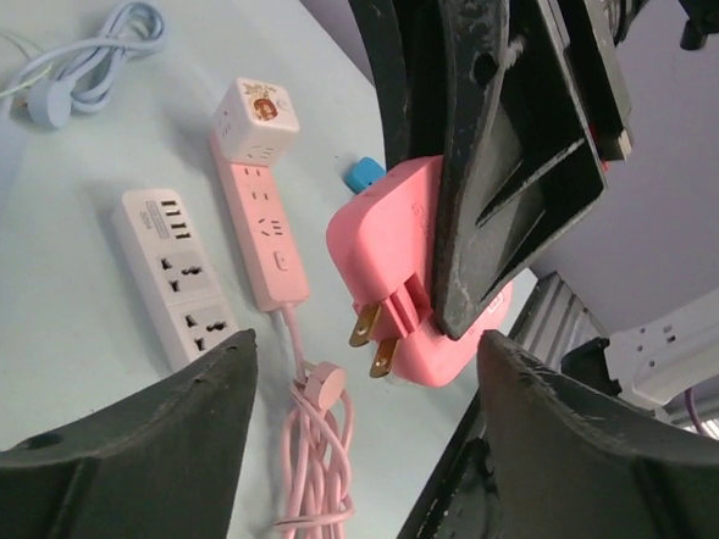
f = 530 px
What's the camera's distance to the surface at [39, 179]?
Around 41.0 centimetres.
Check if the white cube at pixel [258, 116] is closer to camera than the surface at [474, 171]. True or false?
False.
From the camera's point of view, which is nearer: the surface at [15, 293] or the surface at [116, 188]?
The surface at [15, 293].
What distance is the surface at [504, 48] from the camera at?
Around 14.9 centimetres.
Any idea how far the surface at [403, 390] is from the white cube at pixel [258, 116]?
Around 29.4 centimetres.
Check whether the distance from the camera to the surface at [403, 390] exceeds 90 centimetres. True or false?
False.
